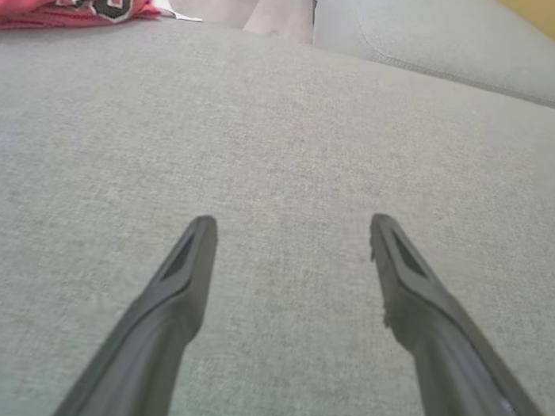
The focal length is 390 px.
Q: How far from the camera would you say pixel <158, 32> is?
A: 34.7 cm
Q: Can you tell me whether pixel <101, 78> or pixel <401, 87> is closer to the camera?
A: Pixel <101, 78>
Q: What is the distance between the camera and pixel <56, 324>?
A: 14.6 cm
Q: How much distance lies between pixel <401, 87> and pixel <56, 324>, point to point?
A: 32.8 cm
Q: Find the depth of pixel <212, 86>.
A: 27.8 cm
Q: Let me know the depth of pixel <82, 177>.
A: 19.3 cm
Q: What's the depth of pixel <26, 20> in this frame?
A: 30.4 cm
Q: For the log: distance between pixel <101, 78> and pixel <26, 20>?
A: 11.0 cm
